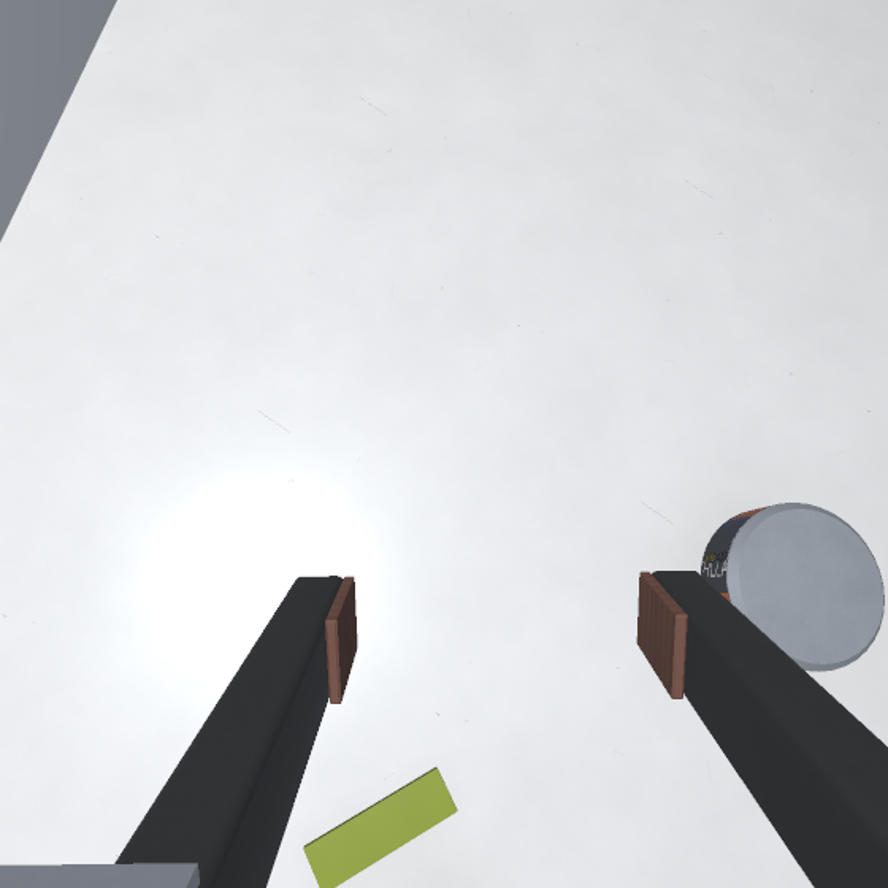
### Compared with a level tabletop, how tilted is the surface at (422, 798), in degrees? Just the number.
0

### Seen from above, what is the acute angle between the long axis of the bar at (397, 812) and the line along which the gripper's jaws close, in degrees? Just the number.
27

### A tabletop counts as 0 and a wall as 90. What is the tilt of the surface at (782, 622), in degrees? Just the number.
0

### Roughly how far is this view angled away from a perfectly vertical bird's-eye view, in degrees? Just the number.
15

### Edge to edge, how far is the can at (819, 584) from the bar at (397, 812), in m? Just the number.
0.17

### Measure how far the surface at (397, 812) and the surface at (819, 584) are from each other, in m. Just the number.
0.24

